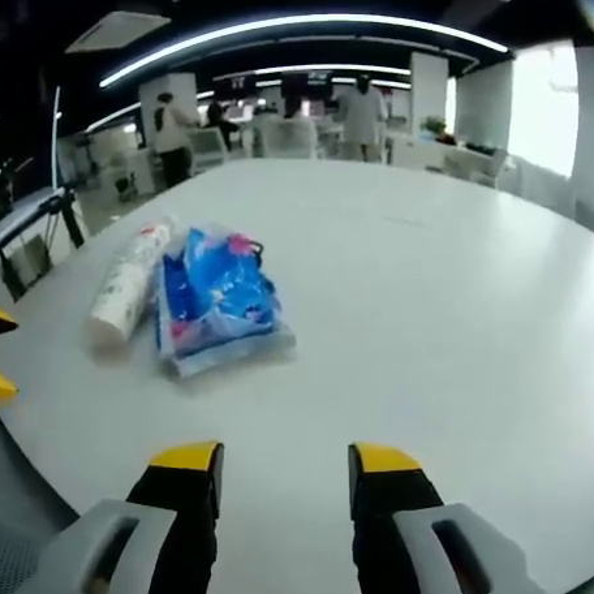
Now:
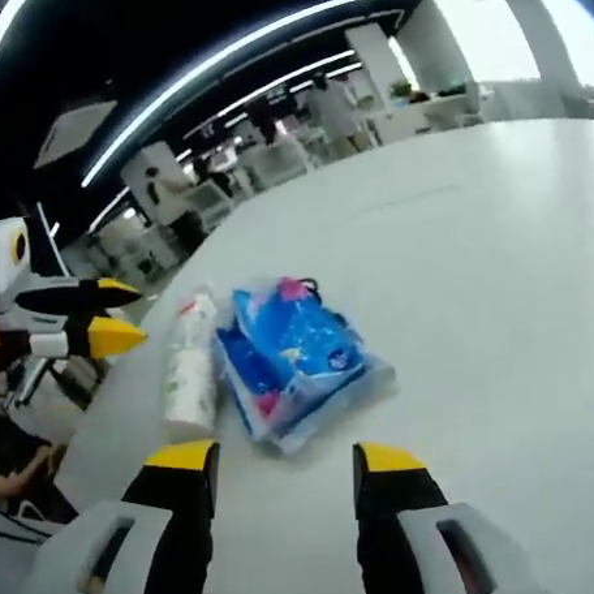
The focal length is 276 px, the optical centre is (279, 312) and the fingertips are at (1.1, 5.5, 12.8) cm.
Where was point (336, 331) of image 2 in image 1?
[262, 292]
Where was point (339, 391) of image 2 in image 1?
[244, 338]
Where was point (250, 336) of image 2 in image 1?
[189, 269]
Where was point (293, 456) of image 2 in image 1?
[186, 380]
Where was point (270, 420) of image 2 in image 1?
[177, 342]
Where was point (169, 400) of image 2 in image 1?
[102, 300]
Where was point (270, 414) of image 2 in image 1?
[178, 337]
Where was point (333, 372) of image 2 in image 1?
[243, 319]
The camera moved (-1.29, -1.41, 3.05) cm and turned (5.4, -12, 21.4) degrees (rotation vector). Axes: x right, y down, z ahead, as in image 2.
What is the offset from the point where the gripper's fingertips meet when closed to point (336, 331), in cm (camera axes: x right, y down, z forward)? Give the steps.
In image 1: (262, 292)
Lens distortion: too large to triangulate
Estimated depth ~ 22.8 cm
Right of the camera = (x - centre x) * depth / focal length = (336 - 279) * 22.8 / 276 = 4.7 cm
Down from the camera = (y - centre y) * depth / focal length = (331 - 312) * 22.8 / 276 = 1.6 cm
From the fingertips = (right, down, depth) - fingertips = (4.7, 1.6, 22.8) - (1.1, 5.5, 12.8) = (3.6, -3.9, 10.0) cm
Would closing now pinch that exact spot? no
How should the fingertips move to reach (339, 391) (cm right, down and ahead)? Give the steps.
In image 1: (244, 338)
Lens distortion: too large to triangulate
Estimated depth ~ 18.8 cm
Right of the camera ~ 4.3 cm
Down from the camera ~ 5.6 cm
From the fingertips = (right, down, depth) - fingertips = (4.3, 5.6, 18.8) - (1.1, 5.5, 12.8) = (3.2, 0.1, 6.0) cm
Would closing now pinch that exact spot? no
